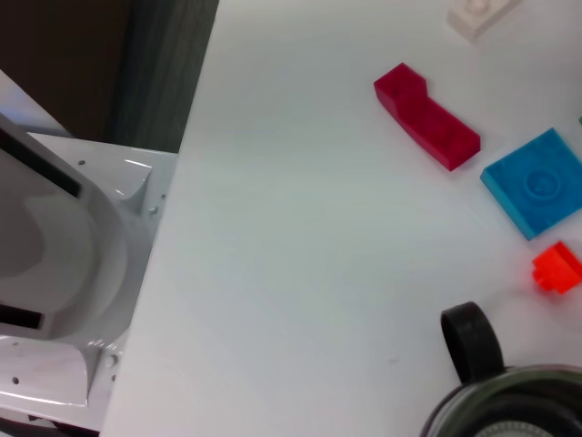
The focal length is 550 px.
- dist the surface at (85,35) to the surface at (294,410)?
- 1016 millimetres
- How far apart are the surface at (280,173) and the surface at (356,106) in real space, point to point?
- 44 millimetres
- The surface at (215,411) is how far from the surface at (454,267)?
- 106 millimetres
- Is the surface at (556,312) more than 130 millimetres from where the picture was taken? Answer yes or no.
- Yes
- the surface at (454,267) vs the surface at (85,35), which is further away
- The surface at (85,35)
- From this vantage point, how far off is the surface at (356,106)?
- 239 millimetres
- How far from the camera would you say the surface at (215,411) is?
- 209 millimetres
- distance camera the surface at (294,410)
- 206 millimetres
